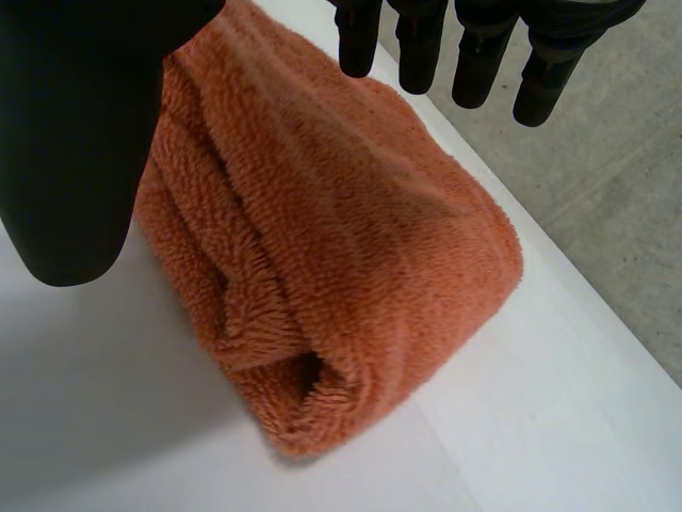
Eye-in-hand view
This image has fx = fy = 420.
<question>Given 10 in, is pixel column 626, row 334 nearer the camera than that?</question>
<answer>no</answer>
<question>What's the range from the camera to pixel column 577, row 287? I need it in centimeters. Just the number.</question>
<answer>55.4</answer>
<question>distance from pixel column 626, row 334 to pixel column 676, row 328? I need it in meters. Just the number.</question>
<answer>0.071</answer>
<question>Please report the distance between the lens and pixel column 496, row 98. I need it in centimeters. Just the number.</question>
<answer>68.6</answer>
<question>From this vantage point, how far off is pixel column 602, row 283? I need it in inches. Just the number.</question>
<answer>23.5</answer>
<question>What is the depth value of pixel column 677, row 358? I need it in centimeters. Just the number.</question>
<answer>54.7</answer>
